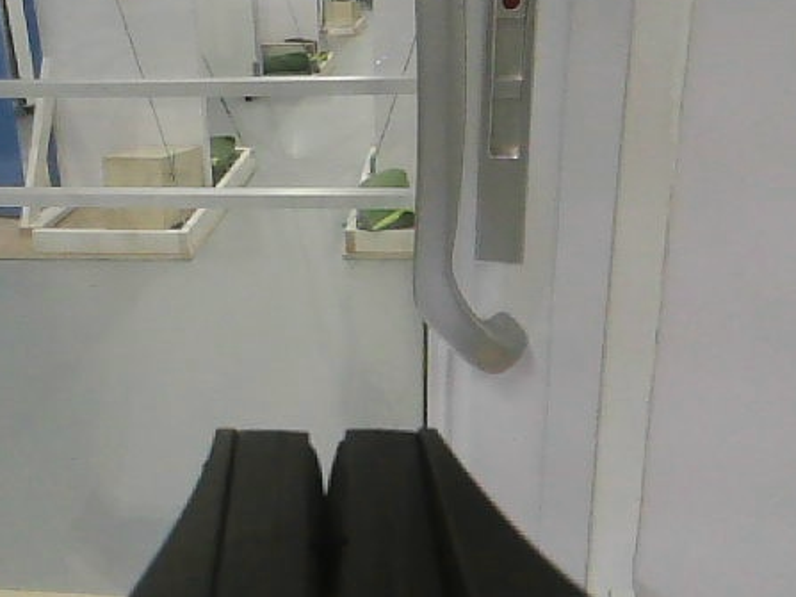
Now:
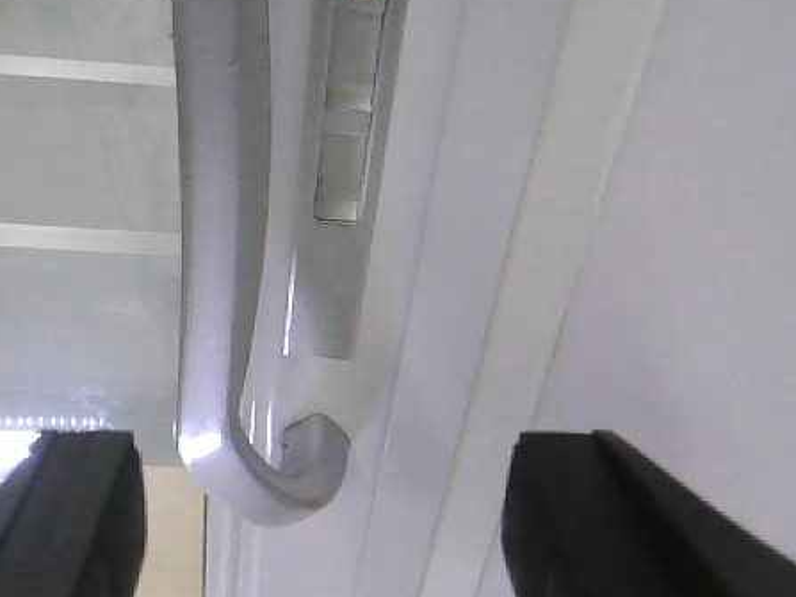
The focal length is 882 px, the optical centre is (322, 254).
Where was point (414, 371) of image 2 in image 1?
[566, 272]
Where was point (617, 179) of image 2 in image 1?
[684, 118]
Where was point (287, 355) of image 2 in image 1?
[478, 259]
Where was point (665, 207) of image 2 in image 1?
[721, 136]
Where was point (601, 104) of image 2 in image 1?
[664, 67]
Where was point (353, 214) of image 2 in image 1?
[515, 153]
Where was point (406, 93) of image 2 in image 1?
[542, 68]
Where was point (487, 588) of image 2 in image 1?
[647, 488]
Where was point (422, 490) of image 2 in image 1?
[583, 382]
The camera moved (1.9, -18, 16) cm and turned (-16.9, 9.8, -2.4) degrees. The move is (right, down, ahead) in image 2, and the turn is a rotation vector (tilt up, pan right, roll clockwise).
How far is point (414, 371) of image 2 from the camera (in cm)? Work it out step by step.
Same point in image 1: (566, 272)
Lens distortion: small
Without the rotation = (566, 272) rotated by (16.9, -9.8, 2.4) degrees = (419, 16)
Parallax in y = 16 - 371 = -355 px
Pixels from centre = 16 - 254 = -238 px
Depth = (focal length × move down - pixels from centre × move ahead) / parallax = (882 × (-18) - (-238) × 16) / (-355) = (-15876 - (-3808)) / (-355) = -12068 / (-355) = 34.0 cm
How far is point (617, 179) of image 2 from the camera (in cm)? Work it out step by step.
Same point in image 1: (684, 118)
Lens distortion: small
Without the rotation = (684, 118) rotated by (16.9, -9.8, 2.4) degrees = (552, -140)
Parallax in y = -140 - 179 = -319 px
Pixels from centre = -140 - 254 = -394 px
Depth = (focal length × move down - pixels from centre × move ahead) / parallax = (882 × (-18) - (-394) × 16) / (-319) = (-15876 - (-6304)) / (-319) = -9572 / (-319) = 30.0 cm
